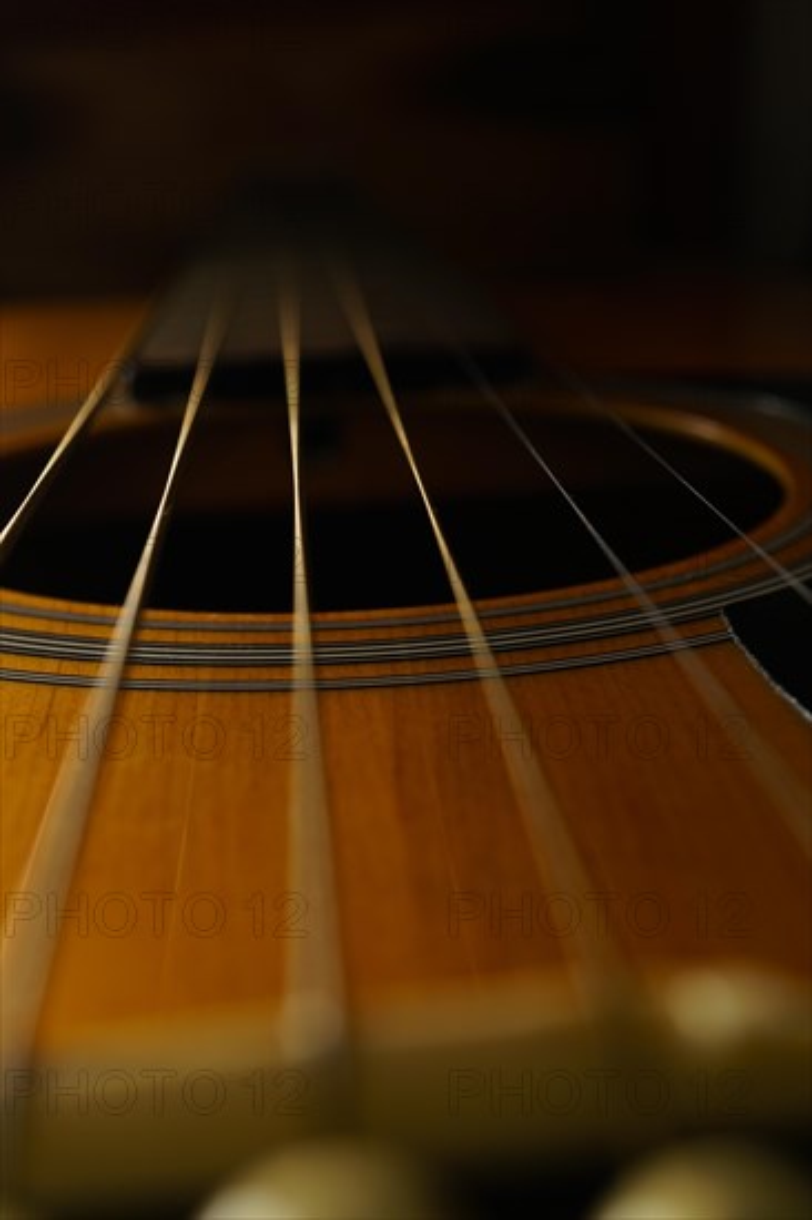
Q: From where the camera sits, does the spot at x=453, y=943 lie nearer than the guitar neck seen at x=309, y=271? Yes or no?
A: Yes
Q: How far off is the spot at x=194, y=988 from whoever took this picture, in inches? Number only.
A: 6.9
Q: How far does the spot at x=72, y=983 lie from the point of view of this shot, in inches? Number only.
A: 6.9
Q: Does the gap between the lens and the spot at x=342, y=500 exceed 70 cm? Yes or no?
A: No
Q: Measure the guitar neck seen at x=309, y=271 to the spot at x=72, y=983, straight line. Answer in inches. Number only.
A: 9.9
